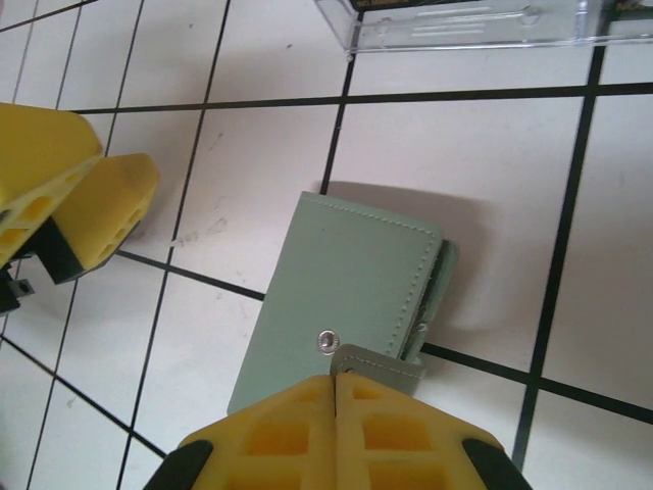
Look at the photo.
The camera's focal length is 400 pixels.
> Which of the surface at (21,30) and the surface at (79,98) is at the front, depth-wise?
The surface at (79,98).
> Roughly how far is the surface at (21,30) from the surface at (331,276) in the actual scene, in inches?
19 in.
> The surface at (128,109) is how far from the camera, in inches?
11 in.
> From the camera, how far is the surface at (323,88), in inches?
8 in.
> What's the depth of the surface at (331,276) in this frame, in inches?
6 in.
> Depth estimate for the surface at (595,50), please. I need it in inches.
5 in.
> How far does the surface at (330,331) lie from the point of view of this shot, in inches?
6 in.
